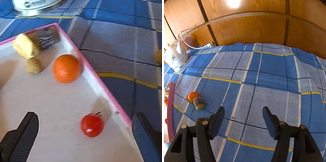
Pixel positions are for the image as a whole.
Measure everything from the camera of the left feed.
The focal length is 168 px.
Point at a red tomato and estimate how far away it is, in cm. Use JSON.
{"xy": [92, 125], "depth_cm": 17.1}
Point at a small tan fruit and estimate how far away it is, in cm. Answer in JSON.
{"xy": [34, 66], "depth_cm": 24.5}
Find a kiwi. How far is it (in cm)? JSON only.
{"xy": [161, 56], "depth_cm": 25.4}
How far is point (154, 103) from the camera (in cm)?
20.8
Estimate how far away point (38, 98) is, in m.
0.22
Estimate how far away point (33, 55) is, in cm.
26.7
